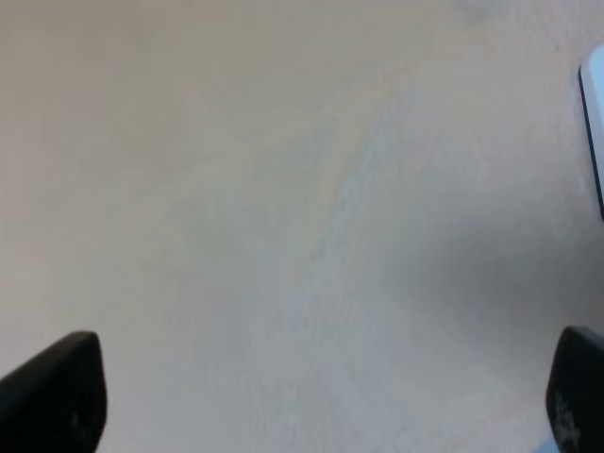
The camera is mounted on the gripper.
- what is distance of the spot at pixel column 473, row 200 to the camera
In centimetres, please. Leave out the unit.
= 39
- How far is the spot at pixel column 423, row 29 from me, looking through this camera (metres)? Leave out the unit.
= 0.40
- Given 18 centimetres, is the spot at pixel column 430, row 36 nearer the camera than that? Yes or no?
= No
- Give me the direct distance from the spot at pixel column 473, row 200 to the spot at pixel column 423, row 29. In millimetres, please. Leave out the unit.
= 124
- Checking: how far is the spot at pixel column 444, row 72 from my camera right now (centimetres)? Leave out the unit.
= 40
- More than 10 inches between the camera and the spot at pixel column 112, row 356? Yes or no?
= Yes
